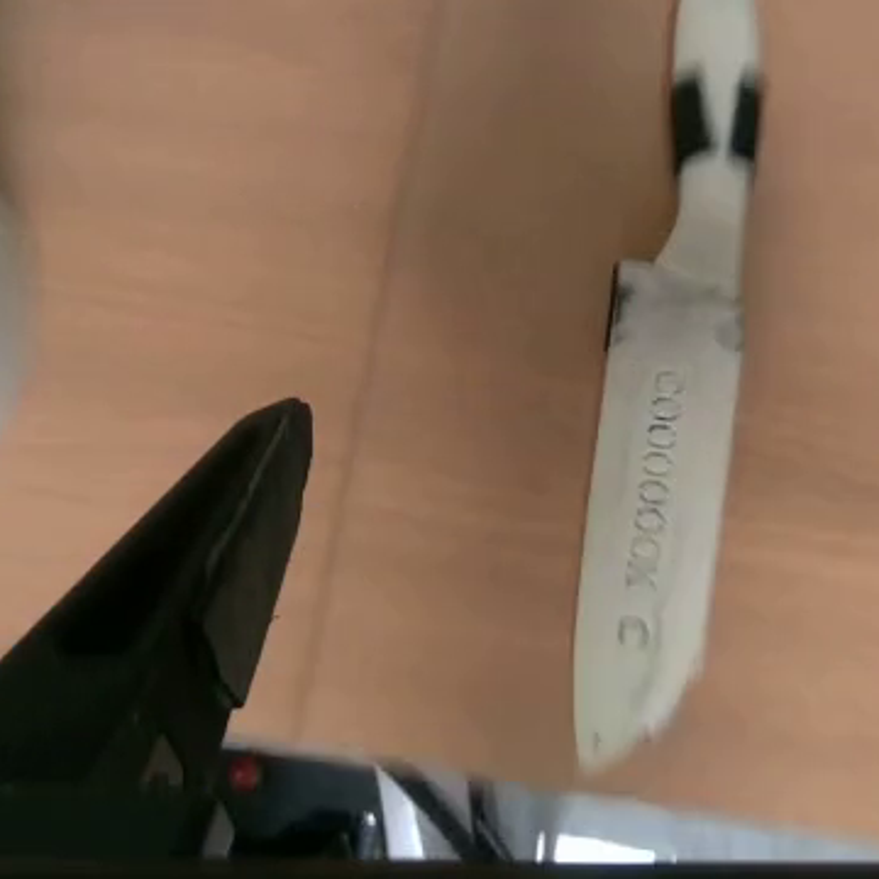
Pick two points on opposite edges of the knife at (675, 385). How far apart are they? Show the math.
Physical size ≈ 4.7 cm
Endpoints: (605, 377), (738, 393)
Apparent size = sqrt((738 - 605)^2 + (393 - 377)^2) = 134 px
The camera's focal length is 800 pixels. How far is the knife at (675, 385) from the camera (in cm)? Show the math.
Distance from the camera = focal length * physical size / apparent size = 800 * 4.7 / 134 = 28.1 cm
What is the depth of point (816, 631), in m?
0.274
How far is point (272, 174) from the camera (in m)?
0.304
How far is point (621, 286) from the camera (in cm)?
28.5
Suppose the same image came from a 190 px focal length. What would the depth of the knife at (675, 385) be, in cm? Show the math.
Distance from the camera = focal length * physical size / apparent size = 190 * 4.7 / 134 = 6.7 cm
